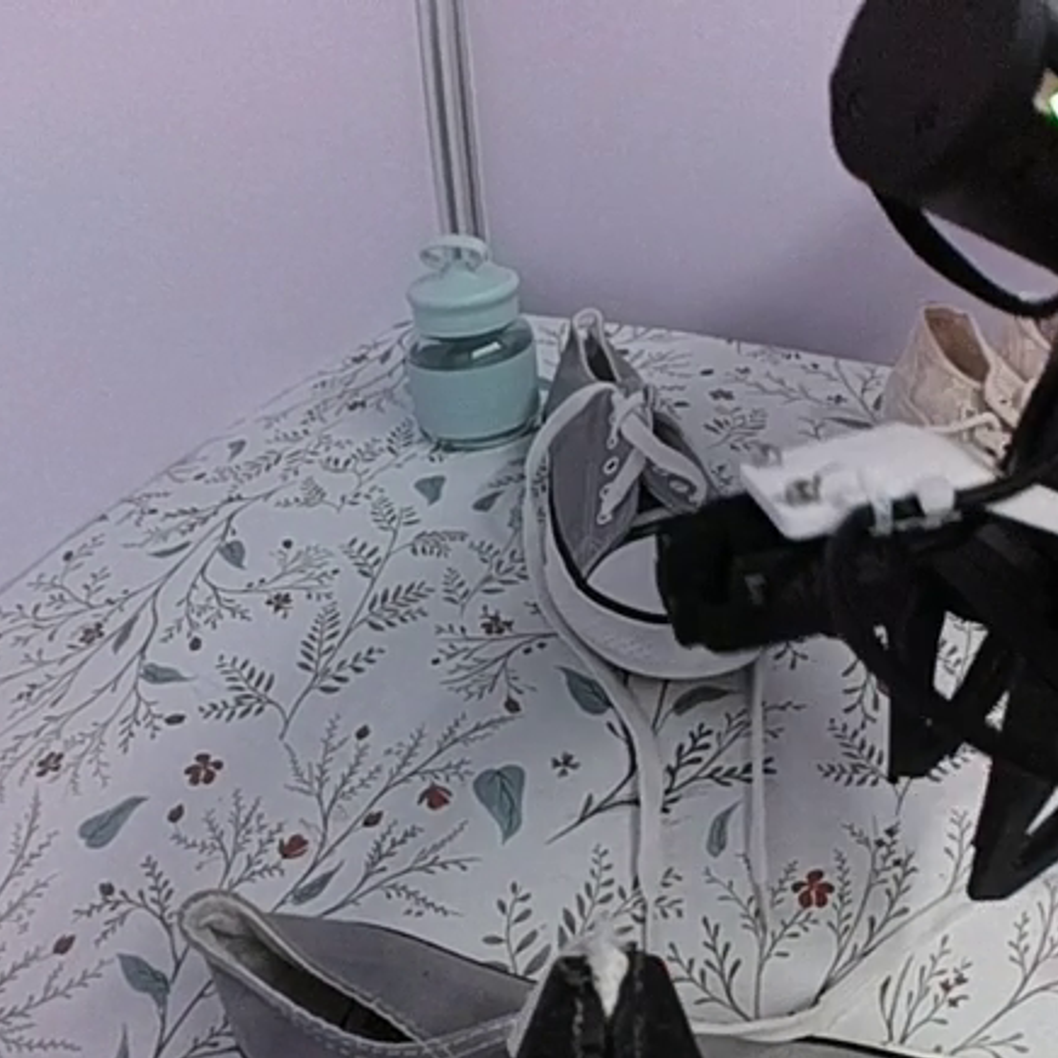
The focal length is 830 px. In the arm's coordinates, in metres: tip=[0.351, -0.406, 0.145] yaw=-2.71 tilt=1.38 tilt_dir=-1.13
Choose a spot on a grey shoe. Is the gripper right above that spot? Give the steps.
Grey shoe: at (367, 1030)
Spot straight below the gripper: below the picture
Offset right in the picture ≈ -0.061 m
Offset up in the picture ≈ 0.029 m
Picture right, in the arm's axes = (cos(yaw), sin(yaw)) = (cos(-2.71), sin(-2.71)) = (-0.908, -0.418)
Picture up, in the arm's axes = (-sin(yaw), cos(yaw)) = (0.418, -0.908)
Move = offset right × picture right + offset up × picture up = -0.061 × (-0.908, -0.418) + 0.029 × (0.418, -0.908) = (0.068, -0.001) m
Goal = tip + move = (0.351, -0.406) + (0.068, -0.001) = (0.419, -0.407) m
Length of the move = √(0.068² + (-0.001)²) = 0.068 m
Lined up (within 0.02 m)? 0.068 ≥ 0.02, so no
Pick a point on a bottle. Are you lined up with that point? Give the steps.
Bottle: at (471, 350)
Spot straight below the gripper: below the picture
Offset right in the picture ≈ -0.082 m
Offset up in the picture ≈ 0.409 m
Picture right, in the arm's axes = (cos(yaw), sin(yaw)) = (cos(-2.71), sin(-2.71)) = (-0.908, -0.418)
Picture up, in the arm's axes = (-sin(yaw), cos(yaw)) = (0.418, -0.908)
Move = offset right × picture right + offset up × picture up = -0.082 × (-0.908, -0.418) + 0.409 × (0.418, -0.908) = (0.245, -0.337) m
Goal = tip + move = (0.351, -0.406) + (0.245, -0.337) = (0.596, -0.743) m
Length of the move = √(0.245² + (-0.337)²) = 0.417 m
Lined up (within 0.02 m)? 0.417 ≥ 0.02, so no
